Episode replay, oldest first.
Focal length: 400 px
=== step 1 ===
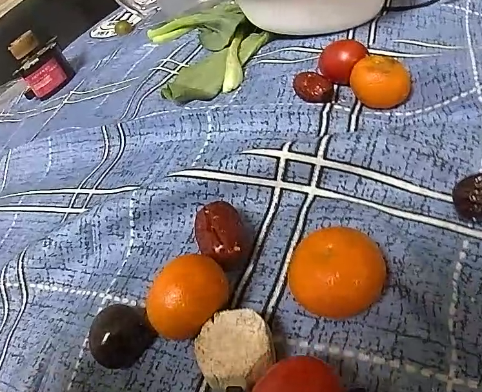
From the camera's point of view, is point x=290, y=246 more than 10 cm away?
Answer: yes
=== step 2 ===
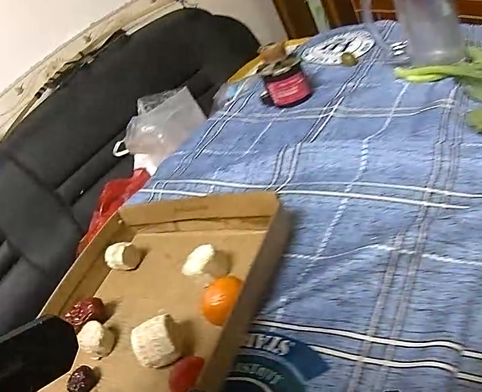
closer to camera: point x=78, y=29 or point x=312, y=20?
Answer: It looks like point x=78, y=29 is nearer.
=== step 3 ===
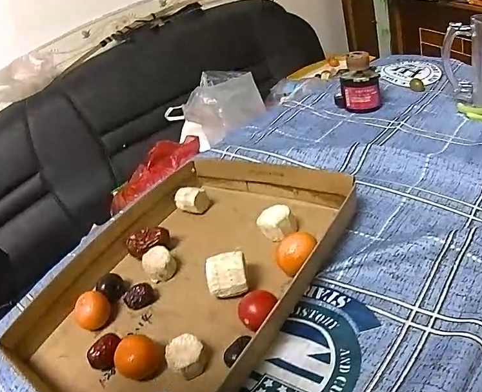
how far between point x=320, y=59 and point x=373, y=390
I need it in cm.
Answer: Estimated: 143.1 cm.
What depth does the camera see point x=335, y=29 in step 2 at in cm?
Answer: Its depth is about 72.4 cm.
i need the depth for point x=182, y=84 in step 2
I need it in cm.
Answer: Around 129.0 cm.
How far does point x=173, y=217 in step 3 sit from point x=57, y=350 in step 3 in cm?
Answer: That's roughly 19.2 cm.
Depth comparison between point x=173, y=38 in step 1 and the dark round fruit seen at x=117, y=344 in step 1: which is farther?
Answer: That's point x=173, y=38 in step 1.
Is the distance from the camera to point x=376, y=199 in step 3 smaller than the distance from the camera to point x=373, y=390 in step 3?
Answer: no
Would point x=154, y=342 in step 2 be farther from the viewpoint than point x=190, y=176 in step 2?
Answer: no
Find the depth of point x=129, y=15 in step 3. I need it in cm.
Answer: The depth is 131.2 cm.
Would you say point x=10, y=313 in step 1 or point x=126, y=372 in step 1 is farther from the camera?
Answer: Point x=10, y=313 in step 1 is the farther one.
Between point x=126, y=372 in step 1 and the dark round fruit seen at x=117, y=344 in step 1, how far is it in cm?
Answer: That's roughly 1.6 cm.
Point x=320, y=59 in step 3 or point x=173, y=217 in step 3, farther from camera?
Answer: Point x=320, y=59 in step 3 is further away.
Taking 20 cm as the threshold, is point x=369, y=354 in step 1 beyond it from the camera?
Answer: no
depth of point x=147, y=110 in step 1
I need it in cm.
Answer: It's about 28.5 cm away.
